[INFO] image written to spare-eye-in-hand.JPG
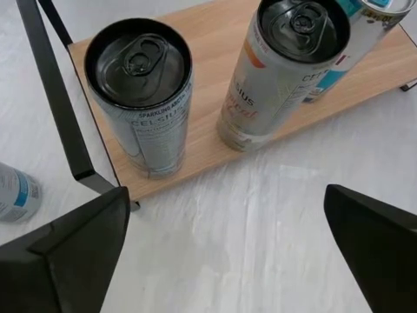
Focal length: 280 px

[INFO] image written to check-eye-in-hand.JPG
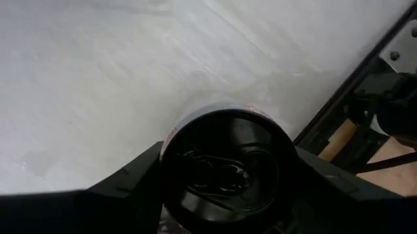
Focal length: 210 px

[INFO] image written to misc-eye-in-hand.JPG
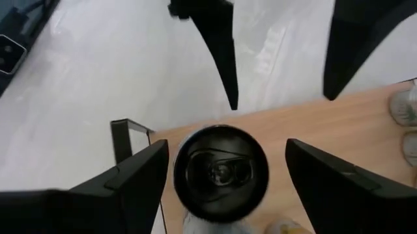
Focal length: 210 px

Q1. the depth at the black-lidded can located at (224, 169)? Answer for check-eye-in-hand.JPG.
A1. 8.4 centimeters

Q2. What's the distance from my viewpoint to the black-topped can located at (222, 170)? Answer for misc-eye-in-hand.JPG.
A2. 11.9 centimeters

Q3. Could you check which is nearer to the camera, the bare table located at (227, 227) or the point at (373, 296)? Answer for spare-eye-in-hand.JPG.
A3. the point at (373, 296)

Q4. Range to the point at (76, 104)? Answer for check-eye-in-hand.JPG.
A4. 22.9 centimeters

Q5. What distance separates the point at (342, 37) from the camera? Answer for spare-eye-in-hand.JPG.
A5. 16.2 centimeters

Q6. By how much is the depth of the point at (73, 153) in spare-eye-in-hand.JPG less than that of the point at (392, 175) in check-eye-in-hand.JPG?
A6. 9.7 centimeters

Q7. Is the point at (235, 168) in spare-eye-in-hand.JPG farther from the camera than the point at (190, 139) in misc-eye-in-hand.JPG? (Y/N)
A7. Y

